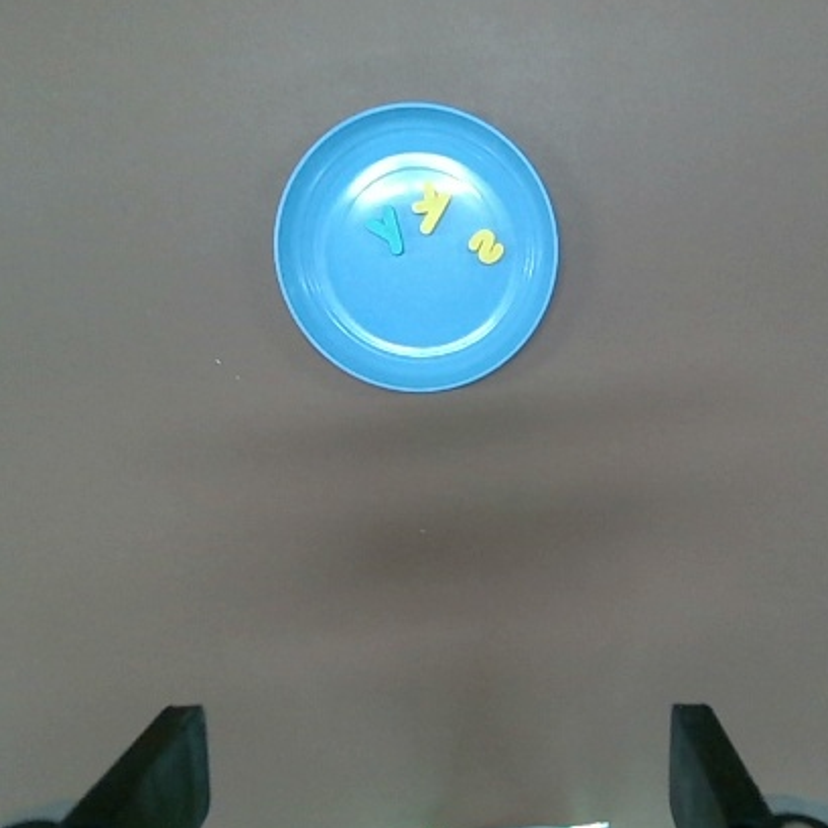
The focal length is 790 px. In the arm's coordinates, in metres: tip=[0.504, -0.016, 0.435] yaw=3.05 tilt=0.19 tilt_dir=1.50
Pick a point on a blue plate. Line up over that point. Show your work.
Blue plate: pixel (415, 238)
Where the gripper would land: (473, 348)
Gap right in the picture: about -0.039 m
Gap up in the picture: about 0.080 m
Picture right, in the arm's axes = (cos(yaw), sin(yaw)) = (cos(3.05), sin(3.05)) = (-0.996, 0.091)
Picture up, in the arm's axes = (-sin(yaw), cos(yaw)) = (-0.091, -0.996)
Move = gap right * picture right + gap up * picture up = -0.039 * (-0.996, 0.091) + 0.080 * (-0.091, -0.996) = (0.032, -0.083) m
Target = tip + move = (0.504, -0.016) + (0.032, -0.083) = (0.536, -0.099) m
Distance to move = sqrt(0.032^2 + (-0.083)^2) = 0.089 m
Lined up before the move (within 0.02 m)? 0.089 >= 0.02, so no
